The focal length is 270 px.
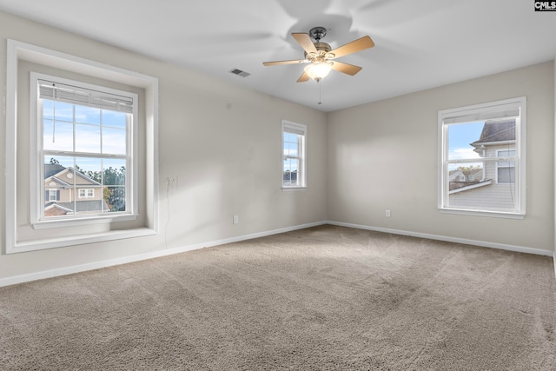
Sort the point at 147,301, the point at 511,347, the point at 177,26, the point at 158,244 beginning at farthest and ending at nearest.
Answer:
the point at 158,244, the point at 177,26, the point at 147,301, the point at 511,347

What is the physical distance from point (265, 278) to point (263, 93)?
11.3 ft

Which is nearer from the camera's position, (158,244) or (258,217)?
(158,244)

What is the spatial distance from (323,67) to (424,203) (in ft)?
10.8

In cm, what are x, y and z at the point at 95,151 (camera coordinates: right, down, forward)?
(-231, -43, 348)

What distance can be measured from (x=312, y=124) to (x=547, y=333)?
4932 millimetres

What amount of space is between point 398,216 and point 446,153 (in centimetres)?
140

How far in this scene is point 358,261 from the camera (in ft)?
11.5

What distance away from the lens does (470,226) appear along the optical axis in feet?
14.4

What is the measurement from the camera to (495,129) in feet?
13.9

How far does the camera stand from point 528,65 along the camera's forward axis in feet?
12.6

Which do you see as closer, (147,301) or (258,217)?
(147,301)

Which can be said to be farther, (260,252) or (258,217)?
(258,217)

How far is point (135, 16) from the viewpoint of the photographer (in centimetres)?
271

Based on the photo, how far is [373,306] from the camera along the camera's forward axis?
2248mm

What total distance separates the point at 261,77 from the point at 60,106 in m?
2.66

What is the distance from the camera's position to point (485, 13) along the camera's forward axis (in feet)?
8.63

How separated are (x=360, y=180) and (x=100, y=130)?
467 cm

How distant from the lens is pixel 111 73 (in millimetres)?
3342

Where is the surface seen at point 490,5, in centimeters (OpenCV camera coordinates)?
(195, -165, 251)

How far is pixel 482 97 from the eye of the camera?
4.25m

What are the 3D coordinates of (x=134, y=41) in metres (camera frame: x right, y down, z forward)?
(-1.68, -1.69, 3.21)

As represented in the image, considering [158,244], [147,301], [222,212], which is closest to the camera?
[147,301]
